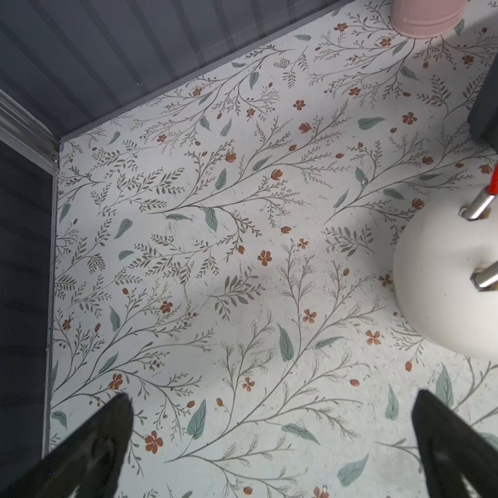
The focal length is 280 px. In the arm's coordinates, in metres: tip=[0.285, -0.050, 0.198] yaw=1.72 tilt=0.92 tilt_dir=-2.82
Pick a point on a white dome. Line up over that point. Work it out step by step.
White dome: at (471, 309)
Spot straight below the gripper: (312, 392)
Offset right in the picture ≈ 0.107 m
Offset up in the picture ≈ 0.045 m
Picture right, in the arm's axes = (cos(yaw), sin(yaw)) = (cos(1.72), sin(1.72)) = (-0.149, 0.989)
Picture up, in the arm's axes = (-sin(yaw), cos(yaw)) = (-0.989, -0.149)
Move = offset right × picture right + offset up × picture up = 0.107 × (-0.149, 0.989) + 0.045 × (-0.989, -0.149) = (-0.060, 0.099) m
Target = tip + move = (0.285, -0.050) + (-0.060, 0.099) = (0.225, 0.049) m
Length of the move = √((-0.060)² + 0.099²) = 0.116 m
Lined up before moving (within 0.02 m)? 0.116 ≥ 0.02, so no
